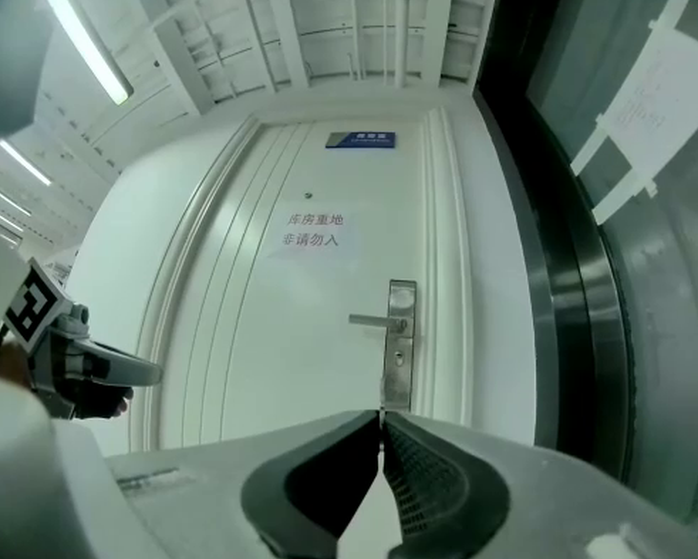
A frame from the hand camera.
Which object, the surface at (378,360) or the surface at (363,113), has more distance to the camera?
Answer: The surface at (363,113)
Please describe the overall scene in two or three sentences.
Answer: A closed white door bearing a blue sign and a paper notice in Chinese stands in an indoor space with white walls and exposed ceiling beams. A dark-framed glass panel with paper taped to it is on the right, and bright strip lights are visible at the upper left. Gripper jaws with dark tips extend into view from the bottom, and another device bearing a black-and-white square marker appears at the left.
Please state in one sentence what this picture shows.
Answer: The picture shows a closed white door with a metal lever handle, seen from behind the dark-tipped jaws of a gripper.
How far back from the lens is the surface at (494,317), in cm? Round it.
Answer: 44 cm
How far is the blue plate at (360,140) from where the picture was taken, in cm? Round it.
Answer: 85 cm
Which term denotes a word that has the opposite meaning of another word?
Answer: An antonym
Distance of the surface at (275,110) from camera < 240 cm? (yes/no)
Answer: Yes
